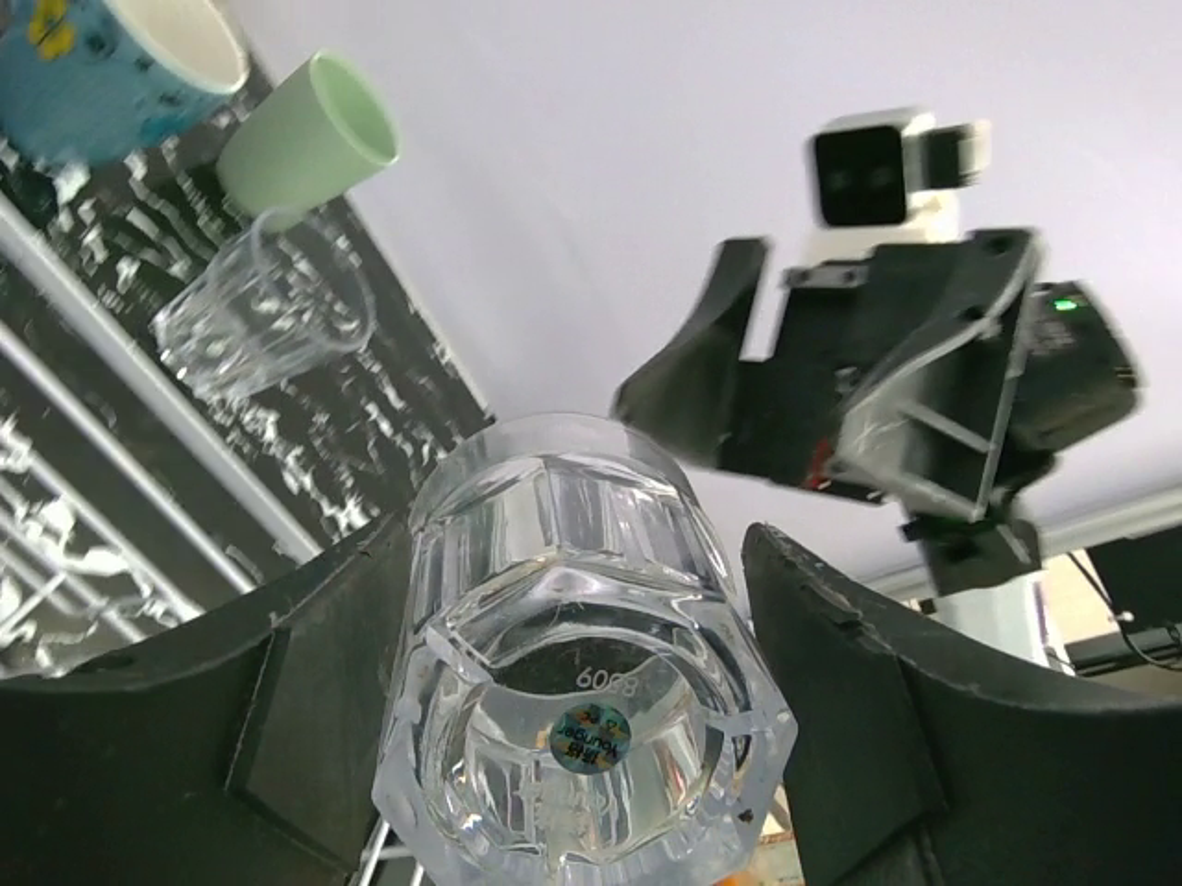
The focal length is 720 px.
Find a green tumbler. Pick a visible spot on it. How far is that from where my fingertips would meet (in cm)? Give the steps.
Where the fingertips would meet: pixel (584, 543), depth ≈ 14.9 cm
Green tumbler: pixel (318, 137), depth ≈ 44.6 cm
Ahead = object depth − fingertip depth = 44.6 − 14.9 = 29.7 cm
Right of the fingertips ≈ -17.0 cm
Down from the fingertips ≈ -21.4 cm
Straight-line distance = √(ahead² + right² + down²) = √(29.7² + (-17.0)² + (-21.4)²) = 40.4 cm
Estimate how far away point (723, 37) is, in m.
0.594
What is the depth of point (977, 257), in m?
0.244
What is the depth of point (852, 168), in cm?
29.2
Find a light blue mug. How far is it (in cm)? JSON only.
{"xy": [104, 78], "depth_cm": 32.5}
